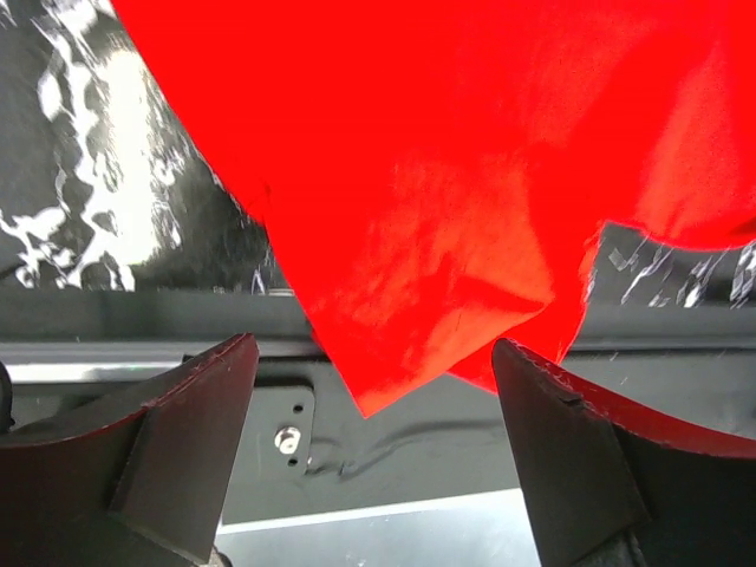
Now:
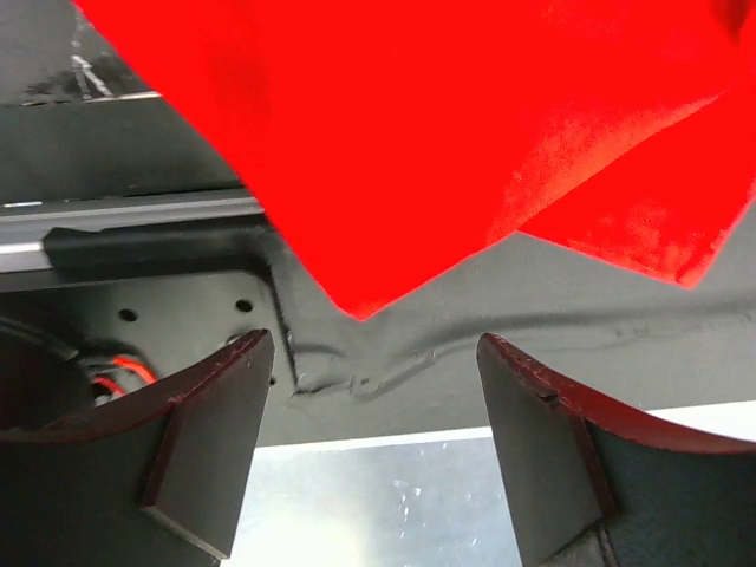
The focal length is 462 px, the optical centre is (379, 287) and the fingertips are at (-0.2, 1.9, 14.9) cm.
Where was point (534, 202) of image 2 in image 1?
[458, 358]
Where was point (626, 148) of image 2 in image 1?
[500, 333]
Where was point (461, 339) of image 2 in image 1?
[413, 435]
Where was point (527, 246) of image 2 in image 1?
[451, 380]
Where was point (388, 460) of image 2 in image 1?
[346, 532]
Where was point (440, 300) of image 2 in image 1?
[402, 411]
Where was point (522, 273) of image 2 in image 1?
[449, 396]
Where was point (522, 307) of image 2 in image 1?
[448, 416]
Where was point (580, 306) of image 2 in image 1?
[477, 416]
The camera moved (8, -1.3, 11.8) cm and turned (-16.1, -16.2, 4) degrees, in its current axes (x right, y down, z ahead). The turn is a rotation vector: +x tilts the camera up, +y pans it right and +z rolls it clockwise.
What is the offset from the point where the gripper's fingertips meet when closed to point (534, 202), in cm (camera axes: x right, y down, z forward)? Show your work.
In image 1: (458, 358)
Lens distortion: small
Corrected for the turn = (458, 358) rotated by (16.1, 16.2, -4) degrees = (604, 216)
Disparity in x = 604 - 534 = 70 px
Pixels from centre = 604 - 379 = 225 px
Depth = (focal length * move right - pixels from centre * move ahead) / disparity = (462 * 8 - 225 * 11.8) / 70 = (3696 - 2655) / 70 = 1041 / 70 = 14.9 cm
Right of the camera = (x - centre x) * depth / focal length = (534 - 379) * 14.9 / 462 = 5.0 cm
Down from the camera = (y - centre y) * depth / focal length = (202 - 287) * 14.9 / 462 = -2.7 cm
From the fingertips = (right, down, depth) - fingertips = (5.0, -2.7, 14.9) - (-0.2, 1.9, 14.9) = (5.2, -4.6, 0.0) cm
Is that point where the fingertips would close? no
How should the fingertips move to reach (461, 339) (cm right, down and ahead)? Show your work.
In image 1: (413, 435)
Lens distortion: small
Corrected for the turn = (413, 435) rotated by (16.1, 16.2, -4) degrees = (553, 297)
Disparity in x = 553 - 461 = 92 px
Pixels from centre = 553 - 379 = 174 px
Depth = (focal length * move right - pixels from centre * move ahead) / disparity = (462 * 8 - 174 * 11.8) / 92 = (3696 - 2053.2) / 92 = 1642.8 / 92 = 17.9 cm
Right of the camera = (x - centre x) * depth / focal length = (461 - 379) * 17.9 / 462 = 3.2 cm
Down from the camera = (y - centre y) * depth / focal length = (339 - 287) * 17.9 / 462 = 2.0 cm
From the fingertips = (right, down, depth) - fingertips = (3.2, 2.0, 17.9) - (-0.2, 1.9, 14.9) = (3.4, 0.1, 3.0) cm
Is that point where the fingertips would close? no
